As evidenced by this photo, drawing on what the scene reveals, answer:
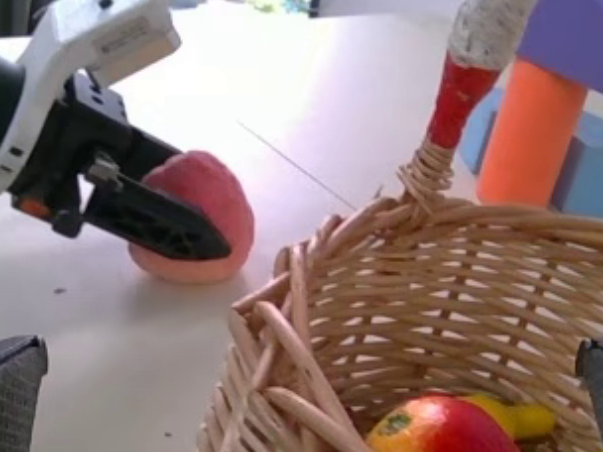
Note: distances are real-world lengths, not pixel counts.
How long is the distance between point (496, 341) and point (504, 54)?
118mm

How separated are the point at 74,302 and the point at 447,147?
7.68 inches

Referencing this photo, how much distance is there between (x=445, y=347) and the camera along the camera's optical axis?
29.9cm

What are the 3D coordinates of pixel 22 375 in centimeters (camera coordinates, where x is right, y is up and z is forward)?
(-3.4, -1.8, 9.1)

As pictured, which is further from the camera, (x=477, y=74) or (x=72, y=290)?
(x=72, y=290)

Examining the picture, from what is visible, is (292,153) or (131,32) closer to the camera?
(131,32)

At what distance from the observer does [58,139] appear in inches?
12.59

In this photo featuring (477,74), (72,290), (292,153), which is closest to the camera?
(477,74)

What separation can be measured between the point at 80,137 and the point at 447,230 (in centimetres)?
15.5

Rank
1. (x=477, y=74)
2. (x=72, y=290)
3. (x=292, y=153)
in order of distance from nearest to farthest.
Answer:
(x=477, y=74) < (x=72, y=290) < (x=292, y=153)

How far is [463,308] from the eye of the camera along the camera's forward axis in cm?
29.5

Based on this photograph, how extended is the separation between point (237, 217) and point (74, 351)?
0.104 metres

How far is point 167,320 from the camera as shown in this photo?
0.357 metres

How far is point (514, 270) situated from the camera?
0.294 m

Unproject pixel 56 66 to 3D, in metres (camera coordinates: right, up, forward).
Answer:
(-0.093, 0.060, 0.298)

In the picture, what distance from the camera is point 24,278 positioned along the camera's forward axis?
0.366 metres

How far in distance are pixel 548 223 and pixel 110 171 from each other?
173 mm

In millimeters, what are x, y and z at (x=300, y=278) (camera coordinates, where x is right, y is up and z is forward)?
(0, -14, 204)

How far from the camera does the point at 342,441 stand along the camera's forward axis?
152 mm

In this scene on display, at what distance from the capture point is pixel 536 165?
0.510 meters

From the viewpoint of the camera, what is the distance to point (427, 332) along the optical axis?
29.3 cm

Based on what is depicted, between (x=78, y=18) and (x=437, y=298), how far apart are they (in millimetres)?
171

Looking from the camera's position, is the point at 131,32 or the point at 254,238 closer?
the point at 131,32
